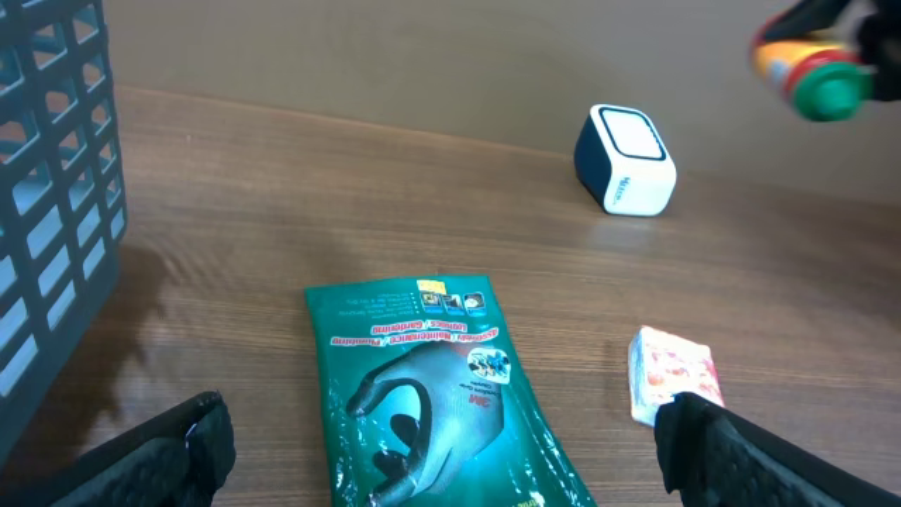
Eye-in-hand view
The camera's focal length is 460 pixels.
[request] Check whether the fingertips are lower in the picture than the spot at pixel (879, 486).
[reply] No
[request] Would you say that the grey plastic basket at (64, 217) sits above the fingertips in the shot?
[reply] Yes
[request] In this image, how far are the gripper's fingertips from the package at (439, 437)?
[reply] 165 millimeters
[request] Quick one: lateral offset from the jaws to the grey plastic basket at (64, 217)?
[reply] Left by 197 millimeters
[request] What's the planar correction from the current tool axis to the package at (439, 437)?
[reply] Left by 6 millimeters; down by 125 millimeters
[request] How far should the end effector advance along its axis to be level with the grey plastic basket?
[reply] 143 millimeters
